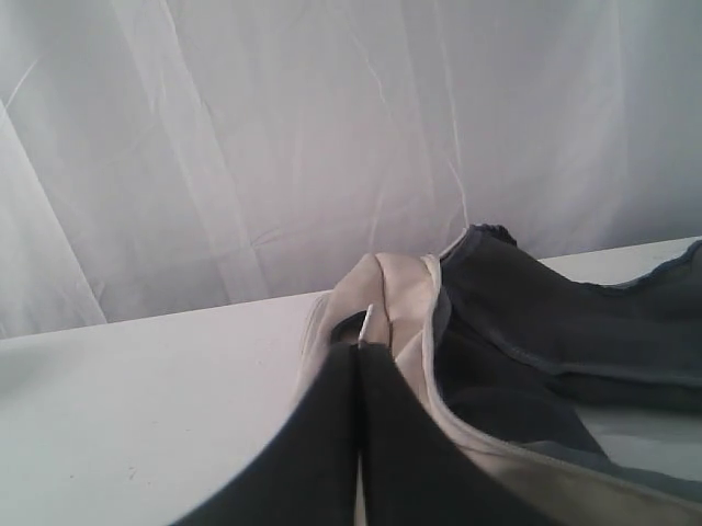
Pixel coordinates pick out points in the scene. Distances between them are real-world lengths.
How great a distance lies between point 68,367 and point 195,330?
137 mm

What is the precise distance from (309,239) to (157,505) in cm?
37.7

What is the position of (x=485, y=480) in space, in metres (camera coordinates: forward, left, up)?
(0.069, -0.017, -0.031)

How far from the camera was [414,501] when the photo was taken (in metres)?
0.06

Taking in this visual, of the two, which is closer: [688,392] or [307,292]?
[688,392]

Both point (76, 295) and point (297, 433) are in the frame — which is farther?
point (76, 295)

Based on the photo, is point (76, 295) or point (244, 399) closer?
point (244, 399)

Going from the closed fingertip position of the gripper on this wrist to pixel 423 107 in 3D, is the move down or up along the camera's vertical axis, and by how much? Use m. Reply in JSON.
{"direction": "up", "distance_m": 0.182}

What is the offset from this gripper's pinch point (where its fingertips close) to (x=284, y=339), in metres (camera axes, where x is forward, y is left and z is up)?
(0.452, 0.070, -0.074)

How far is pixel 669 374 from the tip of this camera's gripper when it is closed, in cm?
32.8

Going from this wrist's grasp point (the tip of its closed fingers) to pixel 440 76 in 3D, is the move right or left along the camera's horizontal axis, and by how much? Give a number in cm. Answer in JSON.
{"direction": "right", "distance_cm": 10.0}

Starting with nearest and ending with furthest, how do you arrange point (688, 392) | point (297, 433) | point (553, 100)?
point (297, 433), point (688, 392), point (553, 100)

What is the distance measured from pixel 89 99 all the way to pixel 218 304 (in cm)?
31.0

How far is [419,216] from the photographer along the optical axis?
68.5cm

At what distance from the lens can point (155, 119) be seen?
0.65m

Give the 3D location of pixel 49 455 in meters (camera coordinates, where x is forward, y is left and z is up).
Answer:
(0.465, 0.255, -0.185)

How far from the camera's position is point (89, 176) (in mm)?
683

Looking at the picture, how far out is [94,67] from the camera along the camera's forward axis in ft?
2.04

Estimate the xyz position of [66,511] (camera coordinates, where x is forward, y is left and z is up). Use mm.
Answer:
(405, 210, -203)

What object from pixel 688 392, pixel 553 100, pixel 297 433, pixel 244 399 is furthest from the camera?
pixel 553 100

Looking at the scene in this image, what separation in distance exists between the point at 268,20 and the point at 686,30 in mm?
451

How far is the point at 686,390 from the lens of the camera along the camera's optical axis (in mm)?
360

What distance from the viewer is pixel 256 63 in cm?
60.5

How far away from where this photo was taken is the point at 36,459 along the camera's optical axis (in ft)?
1.52

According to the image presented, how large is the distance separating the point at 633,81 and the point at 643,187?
136mm

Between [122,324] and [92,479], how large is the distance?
0.26m

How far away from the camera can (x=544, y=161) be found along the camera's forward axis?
0.65 meters
